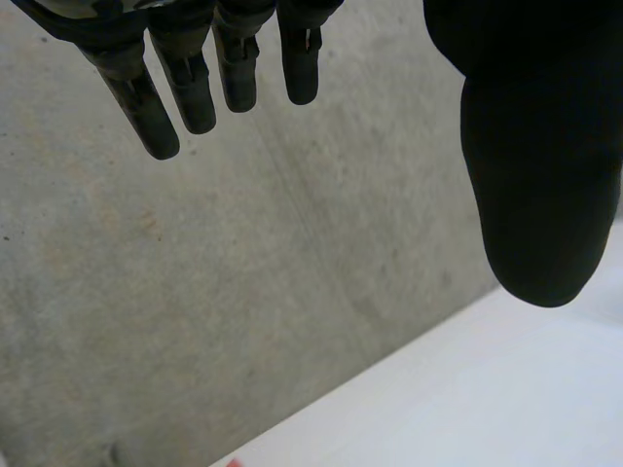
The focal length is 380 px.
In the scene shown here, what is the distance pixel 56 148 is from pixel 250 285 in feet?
1.255

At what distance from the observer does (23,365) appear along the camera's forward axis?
0.572 metres

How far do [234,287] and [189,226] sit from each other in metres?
0.130

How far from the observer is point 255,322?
2.191ft

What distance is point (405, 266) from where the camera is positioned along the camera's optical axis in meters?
0.752

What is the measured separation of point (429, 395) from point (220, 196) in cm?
45.8

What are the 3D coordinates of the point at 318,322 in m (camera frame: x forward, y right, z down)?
(0.698, 0.012, 0.157)

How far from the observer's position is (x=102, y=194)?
2.031ft

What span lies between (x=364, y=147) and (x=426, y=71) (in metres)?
0.227

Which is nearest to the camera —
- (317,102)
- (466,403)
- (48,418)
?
(466,403)

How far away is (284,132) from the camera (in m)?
0.708

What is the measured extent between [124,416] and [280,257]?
0.359 meters

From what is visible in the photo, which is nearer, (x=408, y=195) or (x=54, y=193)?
(x=54, y=193)

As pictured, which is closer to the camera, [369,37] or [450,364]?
[450,364]

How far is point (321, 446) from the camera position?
53.2 cm

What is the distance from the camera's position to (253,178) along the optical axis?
68.6cm

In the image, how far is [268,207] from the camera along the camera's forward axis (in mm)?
689

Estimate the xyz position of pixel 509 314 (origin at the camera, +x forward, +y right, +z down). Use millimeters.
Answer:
(652, 338, 134)

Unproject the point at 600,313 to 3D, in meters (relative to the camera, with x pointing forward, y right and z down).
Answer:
(0.525, 0.399, 0.107)

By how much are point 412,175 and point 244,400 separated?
52.7 cm

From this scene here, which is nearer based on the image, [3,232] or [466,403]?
[466,403]

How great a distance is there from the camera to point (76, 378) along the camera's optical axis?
58.9cm

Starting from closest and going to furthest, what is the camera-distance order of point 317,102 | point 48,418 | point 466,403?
1. point 466,403
2. point 48,418
3. point 317,102
